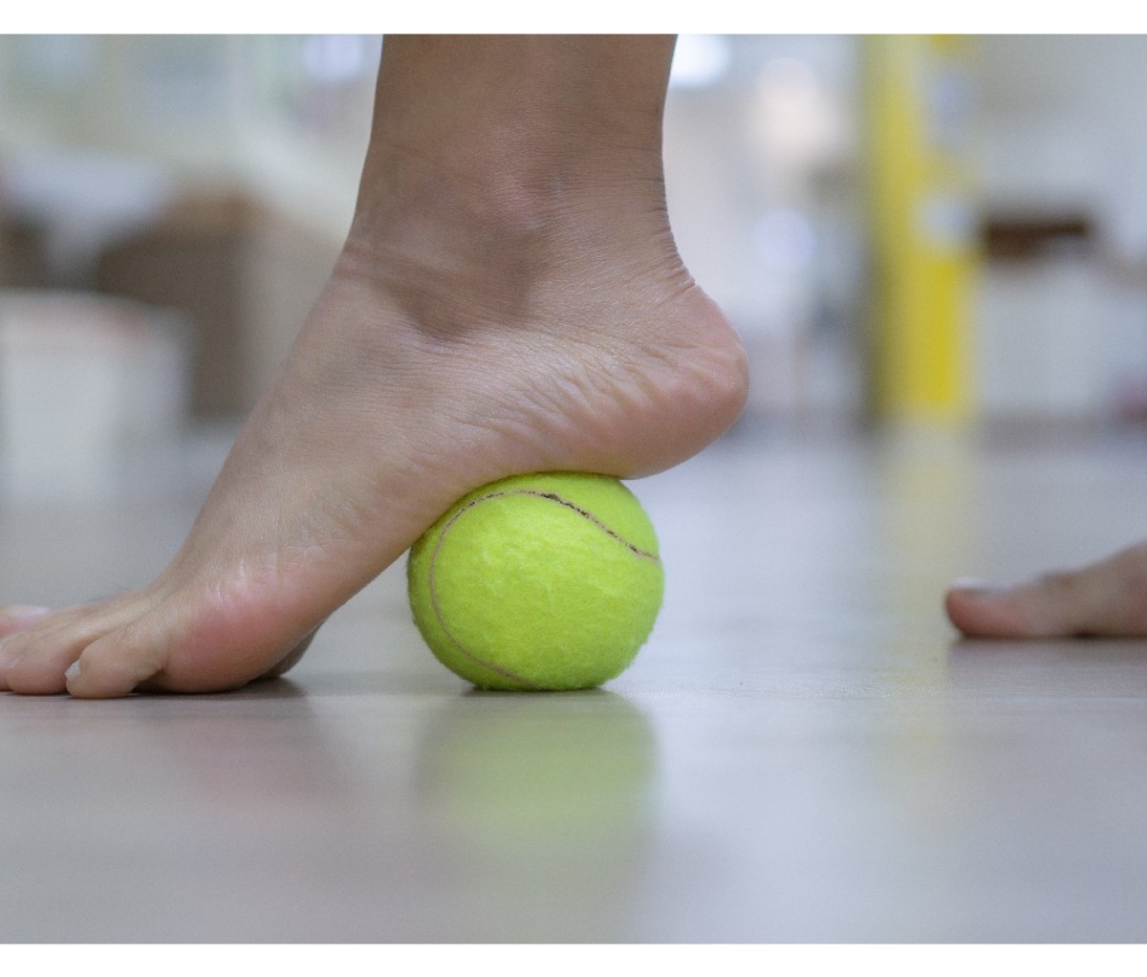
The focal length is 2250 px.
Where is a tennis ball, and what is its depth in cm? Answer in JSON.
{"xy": [537, 582], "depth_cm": 57.8}
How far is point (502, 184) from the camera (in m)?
0.61
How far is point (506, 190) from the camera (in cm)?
61.1
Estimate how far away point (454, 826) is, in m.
0.45
